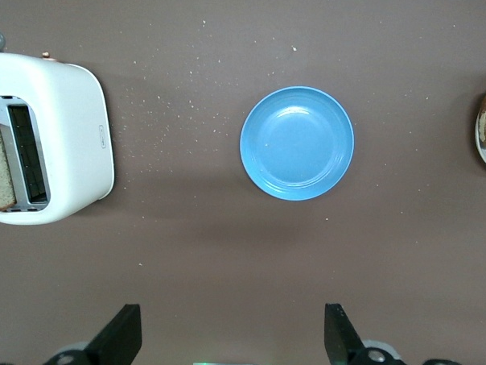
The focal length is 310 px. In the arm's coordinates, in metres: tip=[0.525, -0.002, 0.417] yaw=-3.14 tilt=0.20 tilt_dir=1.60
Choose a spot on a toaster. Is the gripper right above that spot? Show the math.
Toaster: at (50, 106)
Where the gripper would land: (246, 163)
Gap right in the picture ≈ -0.243 m
Gap up in the picture ≈ 0.103 m
Picture right, in the arm's axes = (cos(yaw), sin(yaw)) = (cos(-3.14), sin(-3.14)) = (-1.000, -0.002)
Picture up, in the arm's axes = (-sin(yaw), cos(yaw)) = (0.002, -1.000)
Move = gap right × picture right + gap up × picture up = -0.243 × (-1.000, -0.002) + 0.103 × (0.002, -1.000) = (0.243, -0.103) m
Target = tip + move = (0.525, -0.002) + (0.243, -0.103) = (0.768, -0.105) m
Distance to move = √(0.243² + (-0.103)²) = 0.264 m
Lined up (within 0.02 m)? 0.264 ≥ 0.02, so no
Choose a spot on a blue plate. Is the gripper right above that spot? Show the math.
Blue plate: at (296, 137)
Where the gripper would land: (246, 163)
Gap right in the picture ≈ 0.090 m
Gap up in the picture ≈ 0.042 m
Picture right, in the arm's axes = (cos(yaw), sin(yaw)) = (cos(-3.14), sin(-3.14)) = (-1.000, -0.002)
Picture up, in the arm's axes = (-sin(yaw), cos(yaw)) = (0.002, -1.000)
Move = gap right × picture right + gap up × picture up = 0.090 × (-1.000, -0.002) + 0.042 × (0.002, -1.000) = (-0.090, -0.042) m
Target = tip + move = (0.525, -0.002) + (-0.090, -0.042) = (0.435, -0.044) m
Distance to move = √((-0.090)² + (-0.042)²) = 0.099 m
Lined up (within 0.02 m)? 0.099 ≥ 0.02, so no
